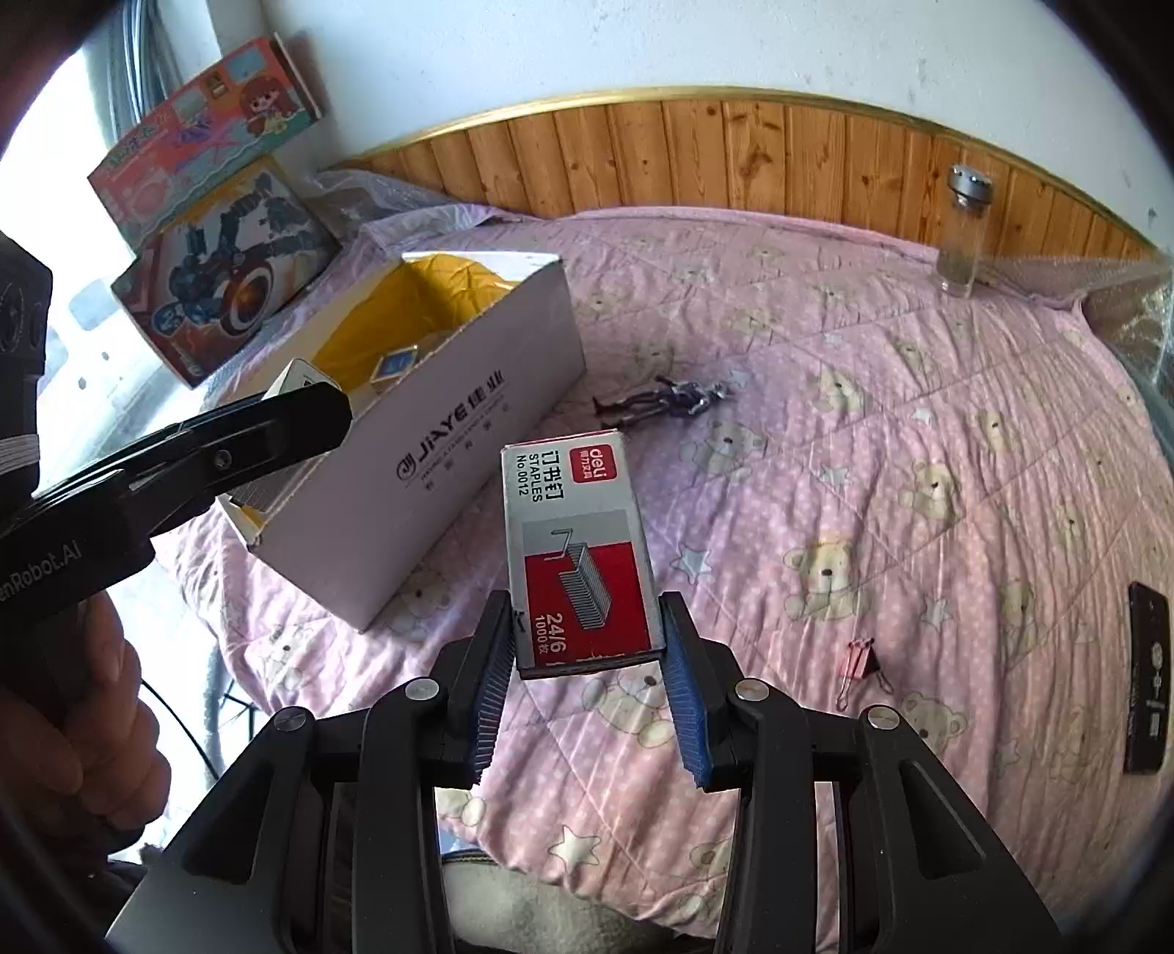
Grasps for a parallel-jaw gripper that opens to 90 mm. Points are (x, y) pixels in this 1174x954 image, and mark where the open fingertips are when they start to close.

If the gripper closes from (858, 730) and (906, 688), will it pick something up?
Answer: No

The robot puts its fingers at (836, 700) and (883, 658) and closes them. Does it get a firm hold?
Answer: Yes

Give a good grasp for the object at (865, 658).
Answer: [[825, 678], [875, 647]]

